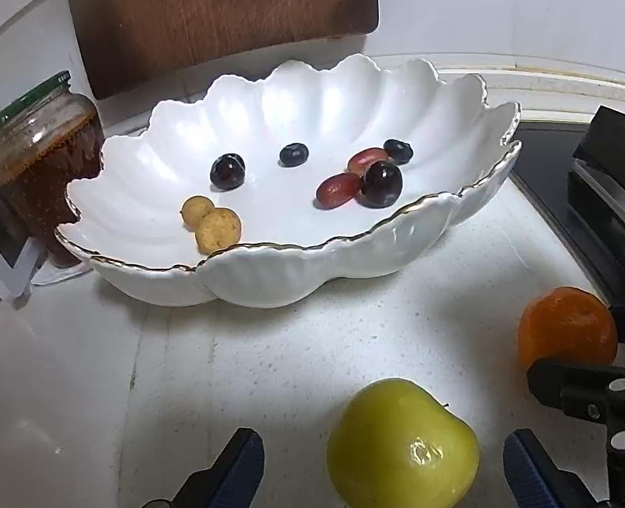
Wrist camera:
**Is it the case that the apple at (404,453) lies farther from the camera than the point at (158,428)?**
no

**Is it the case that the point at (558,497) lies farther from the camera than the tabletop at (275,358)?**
no

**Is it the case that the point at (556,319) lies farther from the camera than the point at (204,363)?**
no

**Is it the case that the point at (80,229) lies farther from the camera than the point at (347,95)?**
no

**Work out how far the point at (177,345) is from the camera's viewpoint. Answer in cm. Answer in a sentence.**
The picture puts the point at (177,345) at a depth of 19.2 centimeters.

